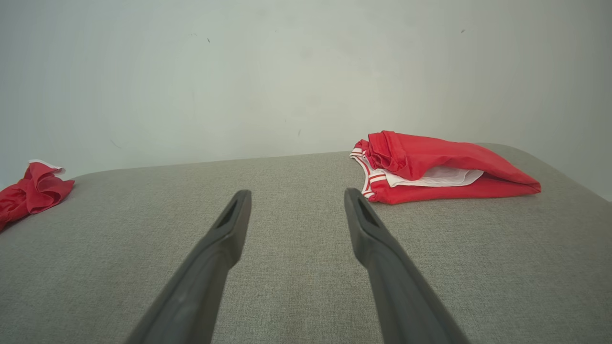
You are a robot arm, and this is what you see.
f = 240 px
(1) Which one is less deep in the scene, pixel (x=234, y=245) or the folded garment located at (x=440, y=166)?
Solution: pixel (x=234, y=245)
